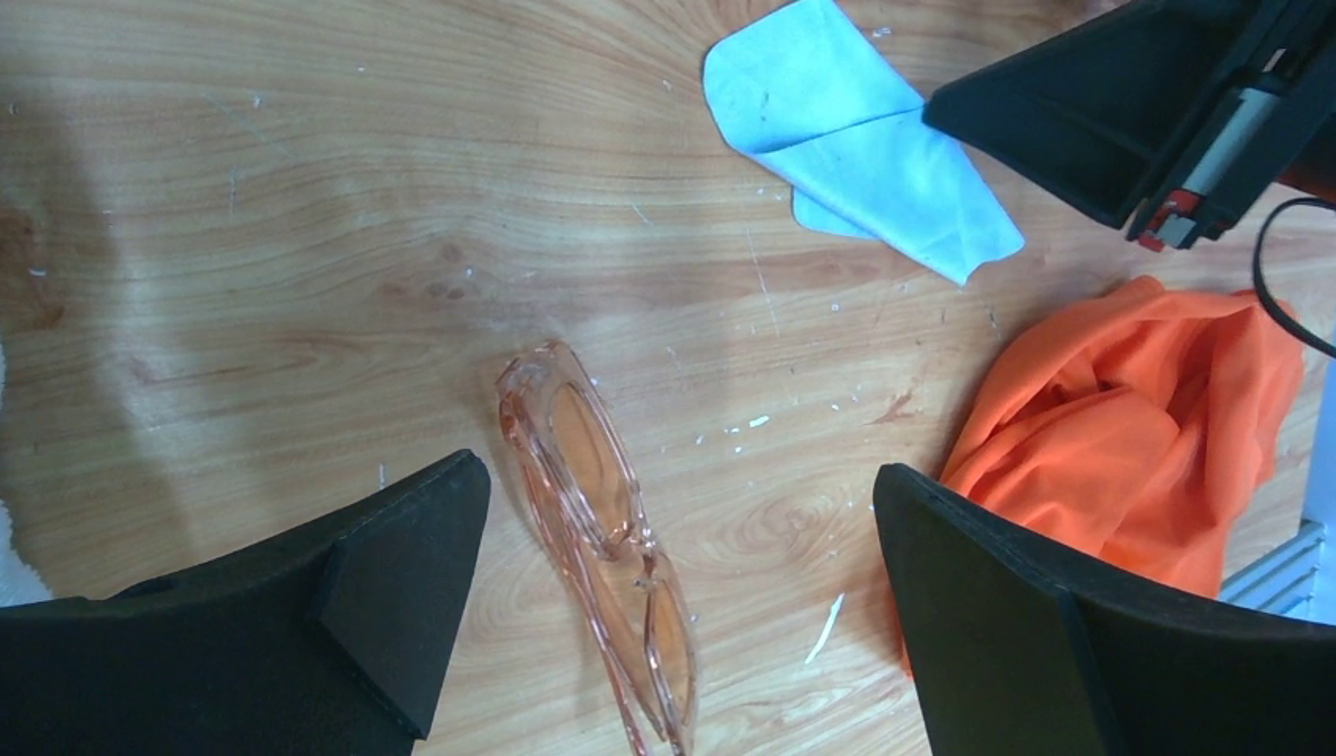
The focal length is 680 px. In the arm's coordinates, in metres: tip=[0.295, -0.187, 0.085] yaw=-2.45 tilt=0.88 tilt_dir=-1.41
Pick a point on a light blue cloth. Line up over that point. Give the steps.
Light blue cloth: at (813, 109)
Where the gripper would land: (569, 419)
Offset right in the image ≈ 0.094 m
Offset up in the image ≈ 0.103 m
Image right, in the arm's axes = (cos(yaw), sin(yaw)) = (cos(-2.45), sin(-2.45)) = (-0.770, -0.638)
Image up, in the arm's axes = (-sin(yaw), cos(yaw)) = (0.638, -0.770)
Move = offset right × image right + offset up × image up = 0.094 × (-0.770, -0.638) + 0.103 × (0.638, -0.770) = (-0.007, -0.139) m
New position = tip + move = (0.295, -0.187) + (-0.007, -0.139) = (0.288, -0.326) m
Length of the move = √((-0.007)² + (-0.139)²) = 0.139 m
Already lined up (within 0.02 m)? 0.139 ≥ 0.02, so no
